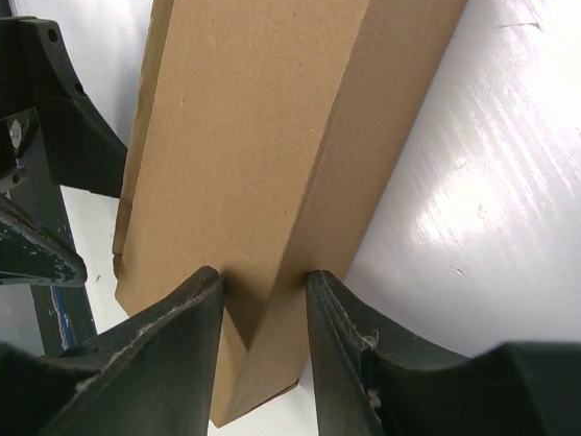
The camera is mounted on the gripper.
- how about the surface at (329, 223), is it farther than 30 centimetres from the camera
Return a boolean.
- false
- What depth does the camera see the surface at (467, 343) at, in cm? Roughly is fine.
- 15 centimetres
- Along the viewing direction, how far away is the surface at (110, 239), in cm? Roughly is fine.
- 31 centimetres
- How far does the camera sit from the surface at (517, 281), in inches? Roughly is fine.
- 5 inches
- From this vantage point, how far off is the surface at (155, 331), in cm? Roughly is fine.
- 8 centimetres
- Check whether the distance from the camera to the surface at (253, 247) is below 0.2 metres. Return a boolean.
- true
